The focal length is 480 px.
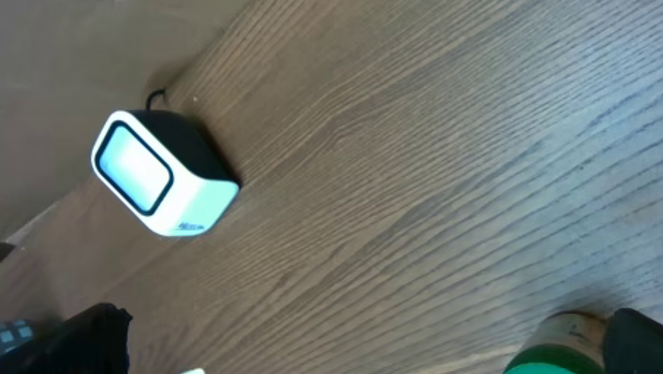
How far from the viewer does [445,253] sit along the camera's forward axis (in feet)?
1.183

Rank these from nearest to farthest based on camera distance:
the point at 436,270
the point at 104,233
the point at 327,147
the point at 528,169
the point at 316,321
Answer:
the point at 528,169 < the point at 436,270 < the point at 327,147 < the point at 316,321 < the point at 104,233

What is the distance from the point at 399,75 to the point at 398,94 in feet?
0.049

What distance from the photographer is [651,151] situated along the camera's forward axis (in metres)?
0.267

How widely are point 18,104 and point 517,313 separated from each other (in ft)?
1.675

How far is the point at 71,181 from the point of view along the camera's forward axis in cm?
72.8

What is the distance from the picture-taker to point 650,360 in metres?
0.077

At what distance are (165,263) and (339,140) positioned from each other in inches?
11.89

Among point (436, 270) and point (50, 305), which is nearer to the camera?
point (436, 270)

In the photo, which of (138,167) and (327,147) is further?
(138,167)

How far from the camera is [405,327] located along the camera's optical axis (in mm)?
389

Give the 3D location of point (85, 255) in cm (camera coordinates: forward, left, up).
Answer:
(71.4, 34.5, -9.6)

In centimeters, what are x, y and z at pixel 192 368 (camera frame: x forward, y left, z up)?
(57.4, 15.6, -20.7)

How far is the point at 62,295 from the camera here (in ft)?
2.520

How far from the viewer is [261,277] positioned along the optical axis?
49.0 cm

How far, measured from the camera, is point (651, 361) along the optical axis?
0.250ft

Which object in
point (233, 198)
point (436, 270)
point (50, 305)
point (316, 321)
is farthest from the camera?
point (50, 305)

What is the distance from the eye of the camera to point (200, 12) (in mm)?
457

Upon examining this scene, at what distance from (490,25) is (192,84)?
13.30 inches

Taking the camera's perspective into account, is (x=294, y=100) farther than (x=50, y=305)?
No

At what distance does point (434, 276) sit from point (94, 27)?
0.362 metres

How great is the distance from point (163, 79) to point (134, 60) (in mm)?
56

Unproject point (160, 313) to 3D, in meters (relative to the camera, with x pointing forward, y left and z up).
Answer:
(0.606, 0.204, -0.151)
